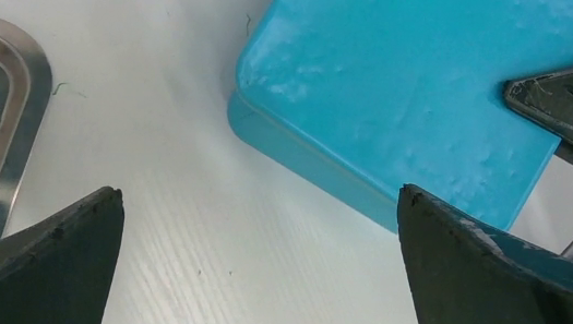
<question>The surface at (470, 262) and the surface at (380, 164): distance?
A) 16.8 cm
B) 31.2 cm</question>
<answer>A) 16.8 cm</answer>
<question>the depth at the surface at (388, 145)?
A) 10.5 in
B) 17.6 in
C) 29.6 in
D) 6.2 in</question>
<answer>A) 10.5 in</answer>
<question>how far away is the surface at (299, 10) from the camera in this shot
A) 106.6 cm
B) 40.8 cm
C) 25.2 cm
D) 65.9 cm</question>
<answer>C) 25.2 cm</answer>
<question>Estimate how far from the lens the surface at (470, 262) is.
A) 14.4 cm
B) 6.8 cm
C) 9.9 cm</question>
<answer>C) 9.9 cm</answer>
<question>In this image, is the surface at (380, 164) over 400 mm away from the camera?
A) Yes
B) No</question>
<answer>B) No</answer>
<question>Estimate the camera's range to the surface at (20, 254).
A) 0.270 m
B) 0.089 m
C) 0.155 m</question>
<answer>B) 0.089 m</answer>
